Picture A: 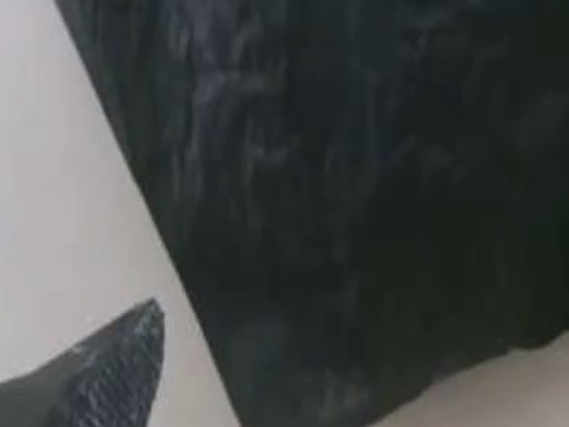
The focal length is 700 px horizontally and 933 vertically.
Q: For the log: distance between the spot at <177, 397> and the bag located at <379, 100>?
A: 29 cm.
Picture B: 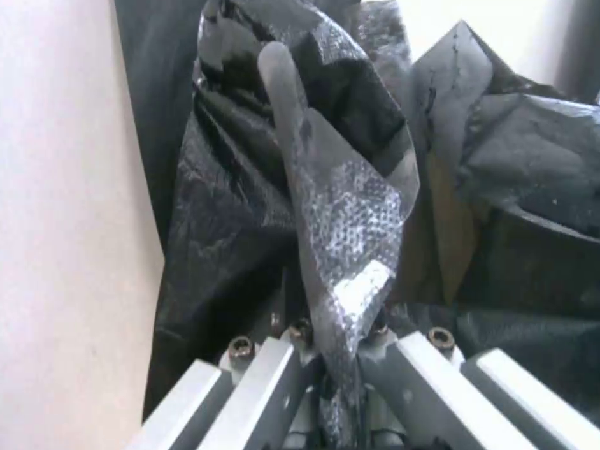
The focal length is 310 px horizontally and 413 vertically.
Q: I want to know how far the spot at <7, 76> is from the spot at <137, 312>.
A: 24 cm.
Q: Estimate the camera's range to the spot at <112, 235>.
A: 37 cm.
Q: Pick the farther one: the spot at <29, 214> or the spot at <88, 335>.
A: The spot at <88, 335>.
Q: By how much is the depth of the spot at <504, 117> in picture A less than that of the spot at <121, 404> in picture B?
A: 10 cm.
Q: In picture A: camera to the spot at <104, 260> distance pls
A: 55 cm.
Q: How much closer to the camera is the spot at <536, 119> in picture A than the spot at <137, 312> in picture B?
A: 7 cm.
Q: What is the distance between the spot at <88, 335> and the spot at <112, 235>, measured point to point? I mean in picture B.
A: 11 cm.
